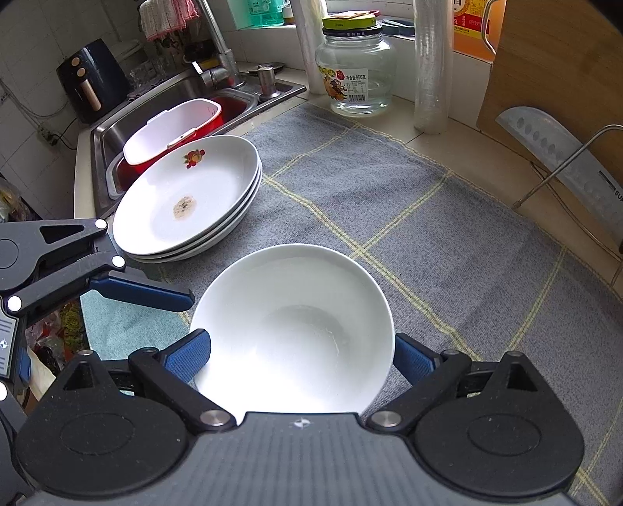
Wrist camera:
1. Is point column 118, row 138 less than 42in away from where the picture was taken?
yes
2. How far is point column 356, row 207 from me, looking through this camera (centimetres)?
27.3cm
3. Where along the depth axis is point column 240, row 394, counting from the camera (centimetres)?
13.5cm
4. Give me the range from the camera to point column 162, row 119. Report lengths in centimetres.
52.0cm
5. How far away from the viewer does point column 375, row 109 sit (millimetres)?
359mm
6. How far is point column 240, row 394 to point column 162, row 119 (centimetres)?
60.8cm
